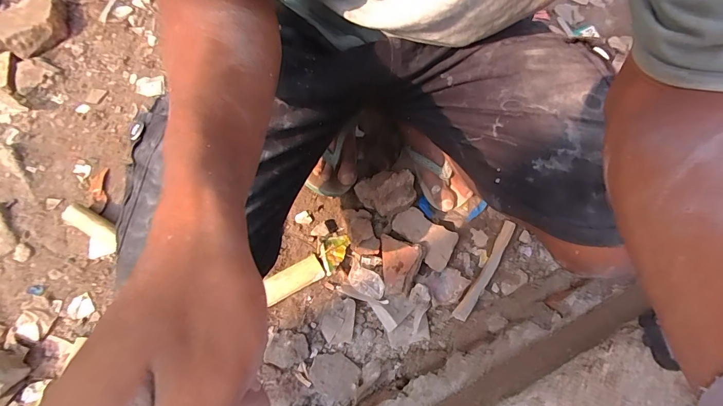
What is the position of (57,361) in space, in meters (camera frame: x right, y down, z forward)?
(-0.498, 0.260, 0.624)

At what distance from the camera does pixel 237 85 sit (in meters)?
0.237

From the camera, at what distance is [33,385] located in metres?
0.600

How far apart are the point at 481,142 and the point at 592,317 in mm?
278

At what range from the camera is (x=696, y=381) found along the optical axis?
0.149m

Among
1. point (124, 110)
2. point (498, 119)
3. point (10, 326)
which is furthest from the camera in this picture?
point (124, 110)

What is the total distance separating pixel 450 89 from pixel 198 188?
31.9cm

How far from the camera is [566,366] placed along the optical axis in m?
0.337

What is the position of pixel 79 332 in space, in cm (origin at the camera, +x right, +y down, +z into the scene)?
(-47.0, 21.6, 63.5)

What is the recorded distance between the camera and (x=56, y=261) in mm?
662

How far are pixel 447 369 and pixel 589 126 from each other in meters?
0.337

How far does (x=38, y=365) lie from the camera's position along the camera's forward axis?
2.030ft

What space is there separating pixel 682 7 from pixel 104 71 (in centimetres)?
92.3

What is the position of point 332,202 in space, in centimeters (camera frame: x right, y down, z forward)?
(-5.3, -0.1, 70.5)

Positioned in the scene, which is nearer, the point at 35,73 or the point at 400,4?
the point at 400,4

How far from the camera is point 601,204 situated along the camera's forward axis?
0.299 metres

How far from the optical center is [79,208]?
25.34 inches

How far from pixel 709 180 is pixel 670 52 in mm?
88

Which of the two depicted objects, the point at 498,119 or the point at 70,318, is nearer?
the point at 498,119

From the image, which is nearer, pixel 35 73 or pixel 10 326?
pixel 10 326

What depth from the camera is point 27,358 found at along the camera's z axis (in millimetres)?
620

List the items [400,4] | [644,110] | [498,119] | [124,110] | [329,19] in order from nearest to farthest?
1. [644,110]
2. [400,4]
3. [498,119]
4. [329,19]
5. [124,110]

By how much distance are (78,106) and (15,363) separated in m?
0.474
